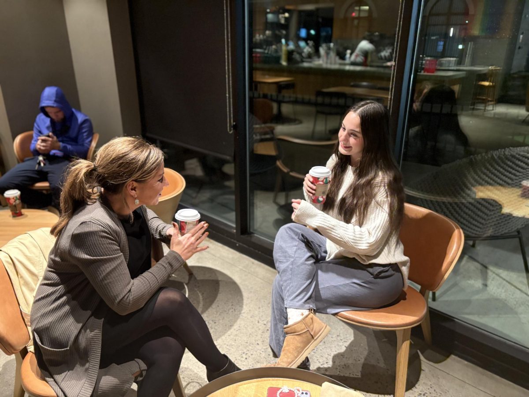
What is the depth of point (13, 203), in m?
2.412
